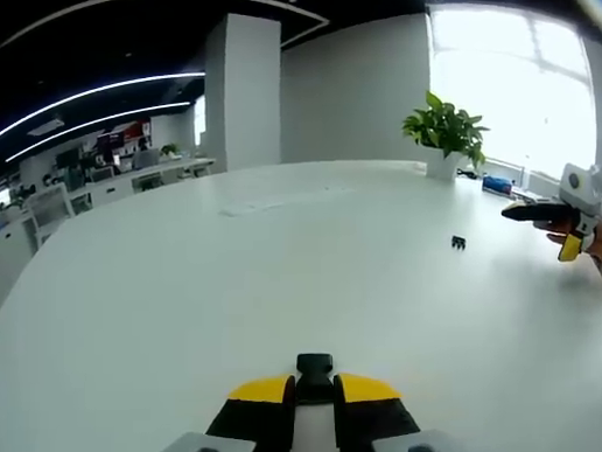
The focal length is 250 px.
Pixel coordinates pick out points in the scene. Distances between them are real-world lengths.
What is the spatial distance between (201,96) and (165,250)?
6101mm

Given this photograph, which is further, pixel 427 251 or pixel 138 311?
pixel 427 251

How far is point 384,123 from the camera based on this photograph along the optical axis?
244.4 cm

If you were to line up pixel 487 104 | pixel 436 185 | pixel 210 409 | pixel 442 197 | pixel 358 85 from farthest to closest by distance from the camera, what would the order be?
pixel 358 85
pixel 487 104
pixel 436 185
pixel 442 197
pixel 210 409

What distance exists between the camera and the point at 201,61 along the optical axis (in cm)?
351.1

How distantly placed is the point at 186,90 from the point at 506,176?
5950 mm

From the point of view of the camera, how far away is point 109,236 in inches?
14.07

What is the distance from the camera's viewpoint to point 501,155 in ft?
5.425

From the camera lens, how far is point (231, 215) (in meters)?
0.408

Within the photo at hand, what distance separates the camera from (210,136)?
2885mm

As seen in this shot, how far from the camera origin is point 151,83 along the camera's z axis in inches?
146.70

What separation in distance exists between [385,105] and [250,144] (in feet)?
5.256

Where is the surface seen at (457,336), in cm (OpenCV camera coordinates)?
(11.5, 7.7, 14.0)

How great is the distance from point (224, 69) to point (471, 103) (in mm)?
2558

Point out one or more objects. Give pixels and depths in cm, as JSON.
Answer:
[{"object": "white table", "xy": [273, 271], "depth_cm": 23.5}, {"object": "flat pale sheet", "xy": [261, 201], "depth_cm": 48.4}, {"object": "potted plant", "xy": [446, 140], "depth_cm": 79.9}]

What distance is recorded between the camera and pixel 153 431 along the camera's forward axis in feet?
0.256

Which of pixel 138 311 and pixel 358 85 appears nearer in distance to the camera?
pixel 138 311

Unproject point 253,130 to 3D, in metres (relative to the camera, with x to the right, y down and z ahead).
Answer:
(-0.560, -1.155, 2.767)
